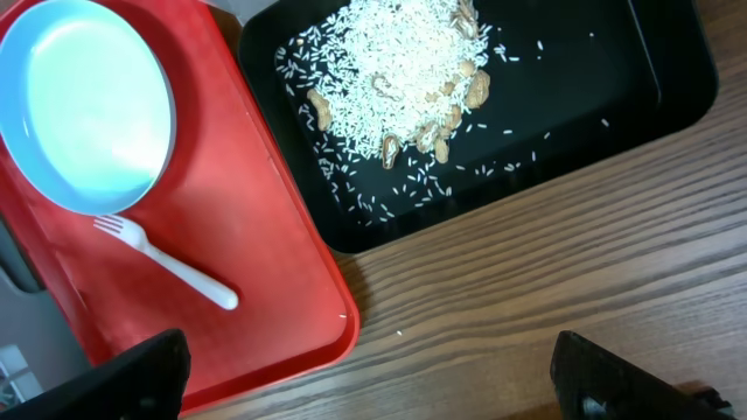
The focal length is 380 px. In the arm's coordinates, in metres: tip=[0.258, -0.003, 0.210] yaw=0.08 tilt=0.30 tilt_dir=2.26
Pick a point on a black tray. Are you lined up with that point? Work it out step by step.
Black tray: at (628, 76)
Going straight down, the gripper lands at: (418, 204)
Error right in the picture ≈ 0.143 m
Error up in the picture ≈ 0.097 m
Picture right, in the arm's axes = (cos(yaw), sin(yaw)) = (cos(0.08), sin(0.08)) = (0.997, 0.080)
Picture up, in the arm's axes = (-sin(yaw), cos(yaw)) = (-0.080, 0.997)
Move = error right × picture right + error up × picture up = 0.143 × (0.997, 0.080) + 0.097 × (-0.080, 0.997) = (0.135, 0.108) m
New position = tip + move = (0.258, -0.003) + (0.135, 0.108) = (0.393, 0.105) m
Distance to move = √(0.135² + 0.108²) = 0.173 m
Lined up (within 0.02 m)? 0.173 ≥ 0.02, so no
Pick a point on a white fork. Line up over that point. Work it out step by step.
White fork: at (114, 225)
Going straight down, the gripper lands at: (418, 204)
Error right in the picture ≈ -0.292 m
Error up in the picture ≈ -0.033 m
Picture right, in the arm's axes = (cos(yaw), sin(yaw)) = (cos(0.08), sin(0.08)) = (0.997, 0.080)
Picture up, in the arm's axes = (-sin(yaw), cos(yaw)) = (-0.080, 0.997)
Move = error right × picture right + error up × picture up = -0.292 × (0.997, 0.080) + (-0.033) × (-0.080, 0.997) = (-0.288, -0.056) m
New position = tip + move = (0.258, -0.003) + (-0.288, -0.056) = (-0.030, -0.059) m
Distance to move = √((-0.288)² + (-0.056)²) = 0.293 m
Lined up already (within 0.02 m)? 0.293 ≥ 0.02, so no
